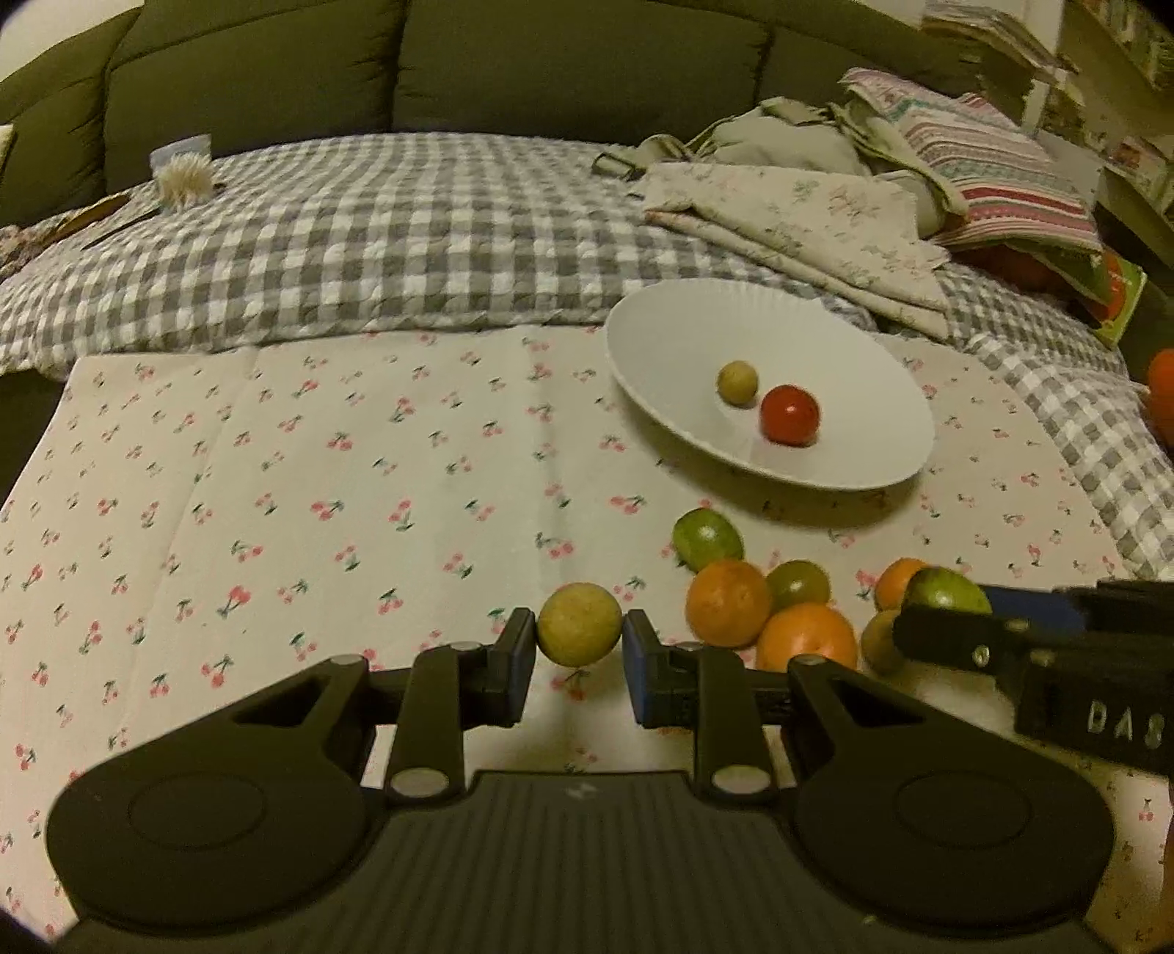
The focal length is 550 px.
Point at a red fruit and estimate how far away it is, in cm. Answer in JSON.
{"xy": [789, 414], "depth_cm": 29.3}
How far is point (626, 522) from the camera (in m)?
0.265
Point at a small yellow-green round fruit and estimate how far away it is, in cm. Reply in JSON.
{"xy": [579, 624], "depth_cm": 14.3}
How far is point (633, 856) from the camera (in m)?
0.048
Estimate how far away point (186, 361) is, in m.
0.324
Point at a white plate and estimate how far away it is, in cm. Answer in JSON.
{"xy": [660, 344], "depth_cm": 33.7}
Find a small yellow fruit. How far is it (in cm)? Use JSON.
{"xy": [737, 382], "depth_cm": 32.1}
